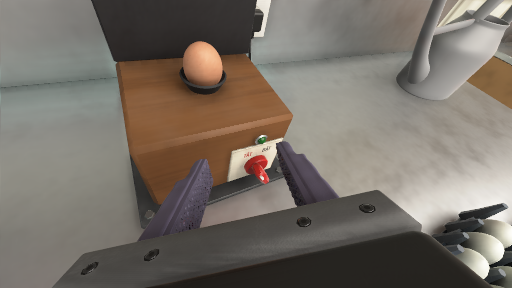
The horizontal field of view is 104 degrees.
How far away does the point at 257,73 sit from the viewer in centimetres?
28.8

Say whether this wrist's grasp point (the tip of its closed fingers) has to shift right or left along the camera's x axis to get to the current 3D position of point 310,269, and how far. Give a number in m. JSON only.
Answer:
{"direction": "right", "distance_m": 0.024}

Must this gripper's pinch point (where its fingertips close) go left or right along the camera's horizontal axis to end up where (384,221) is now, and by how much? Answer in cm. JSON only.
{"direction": "right", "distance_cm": 4.8}

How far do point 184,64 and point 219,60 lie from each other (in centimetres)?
3.7

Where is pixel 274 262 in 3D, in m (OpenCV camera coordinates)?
(0.005, 0.031, 0.053)

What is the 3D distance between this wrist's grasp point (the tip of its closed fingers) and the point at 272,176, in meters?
0.154

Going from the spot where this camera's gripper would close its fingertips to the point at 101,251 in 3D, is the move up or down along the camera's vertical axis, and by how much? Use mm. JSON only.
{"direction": "down", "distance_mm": 22}

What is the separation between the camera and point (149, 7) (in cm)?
21.8

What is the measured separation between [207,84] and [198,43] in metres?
0.042

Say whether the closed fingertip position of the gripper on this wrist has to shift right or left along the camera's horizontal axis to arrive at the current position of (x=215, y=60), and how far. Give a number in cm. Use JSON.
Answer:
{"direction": "left", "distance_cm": 3.1}

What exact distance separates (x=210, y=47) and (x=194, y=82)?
0.041 meters

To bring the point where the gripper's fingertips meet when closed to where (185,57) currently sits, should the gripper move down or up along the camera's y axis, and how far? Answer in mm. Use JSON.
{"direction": "up", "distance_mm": 105}

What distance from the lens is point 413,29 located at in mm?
742

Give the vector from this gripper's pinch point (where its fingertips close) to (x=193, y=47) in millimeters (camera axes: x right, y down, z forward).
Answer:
(-51, -112, 17)

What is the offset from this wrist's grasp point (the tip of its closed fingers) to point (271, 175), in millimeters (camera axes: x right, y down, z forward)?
(36, 34, 146)

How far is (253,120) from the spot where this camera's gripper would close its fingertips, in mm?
61

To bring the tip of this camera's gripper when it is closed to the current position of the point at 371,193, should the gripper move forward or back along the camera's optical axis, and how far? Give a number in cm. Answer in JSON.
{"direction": "back", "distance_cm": 11.3}

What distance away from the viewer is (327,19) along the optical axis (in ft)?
1.767

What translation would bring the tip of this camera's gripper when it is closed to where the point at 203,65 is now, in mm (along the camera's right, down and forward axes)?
(-42, -96, 21)

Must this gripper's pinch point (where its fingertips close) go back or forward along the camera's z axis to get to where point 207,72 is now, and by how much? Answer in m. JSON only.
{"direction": "forward", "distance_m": 0.027}
